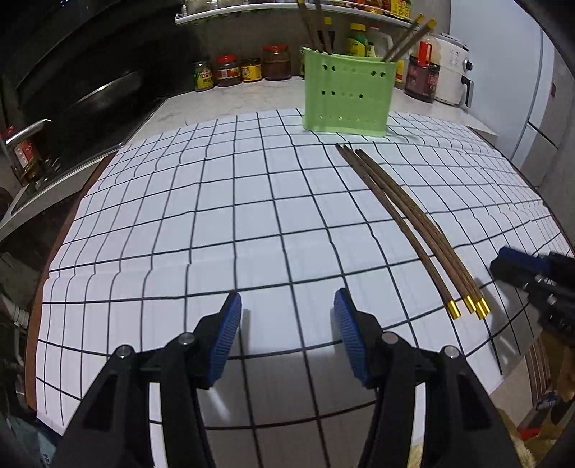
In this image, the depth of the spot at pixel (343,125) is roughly 0.303 m.
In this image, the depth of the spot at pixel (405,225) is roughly 0.189 m.
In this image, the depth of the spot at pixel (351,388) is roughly 0.113 m.
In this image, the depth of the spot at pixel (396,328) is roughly 0.135 m.
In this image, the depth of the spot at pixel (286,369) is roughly 0.123 m.
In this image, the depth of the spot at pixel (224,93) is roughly 0.528 m.
